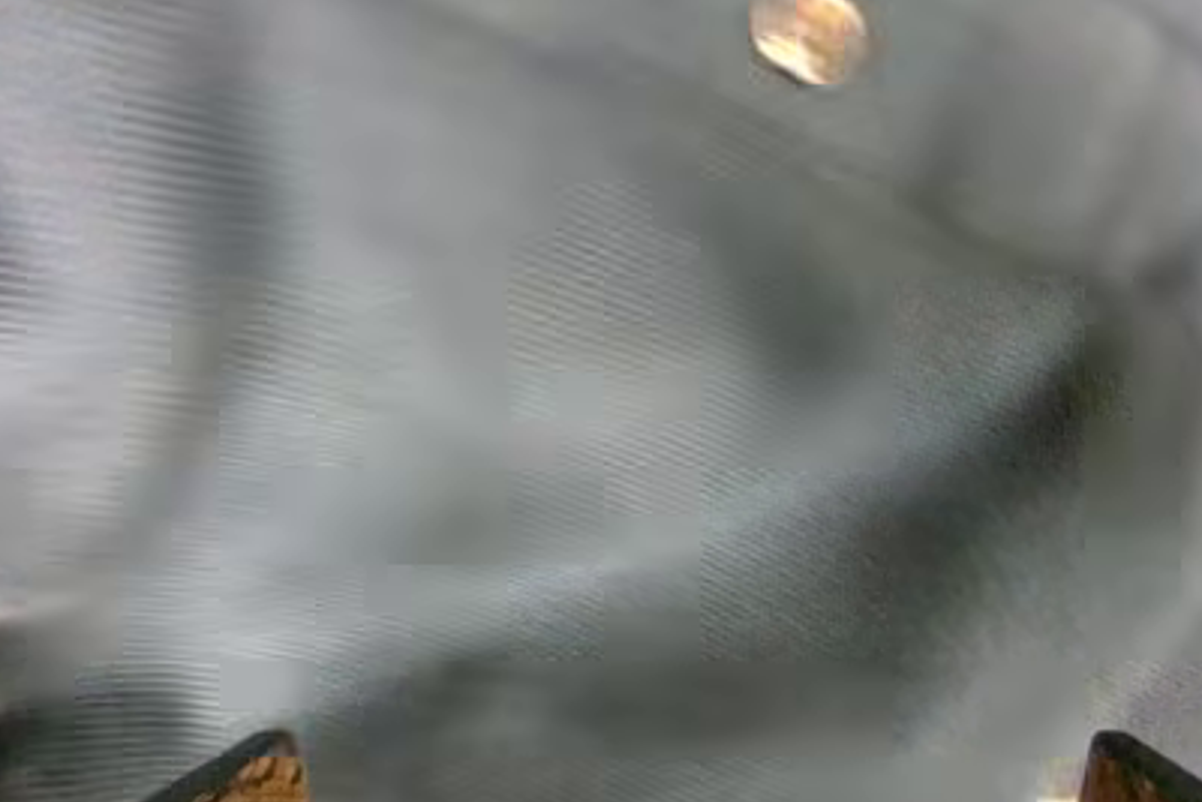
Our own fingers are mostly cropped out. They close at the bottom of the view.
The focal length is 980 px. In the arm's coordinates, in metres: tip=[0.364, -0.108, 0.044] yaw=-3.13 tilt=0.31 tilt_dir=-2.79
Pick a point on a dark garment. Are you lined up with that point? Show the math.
Dark garment: pixel (551, 407)
Going straight down, the gripper lands at: (588, 534)
Offset right in the picture: about -0.005 m
Offset up in the picture: about 0.021 m
Picture right, in the arm's axes = (cos(yaw), sin(yaw)) = (cos(-3.13), sin(-3.13)) = (-1.000, -0.012)
Picture up, in the arm's axes = (-sin(yaw), cos(yaw)) = (0.012, -1.000)
Move = offset right * picture right + offset up * picture up = -0.005 * (-1.000, -0.012) + 0.021 * (0.012, -1.000) = (0.005, -0.021) m
Goal = tip + move = (0.364, -0.108) + (0.005, -0.021) = (0.369, -0.129) m
Length of the move = sqrt(0.005^2 + (-0.021)^2) = 0.022 m
Lined up (within 0.02 m)? 0.022 >= 0.02, so no
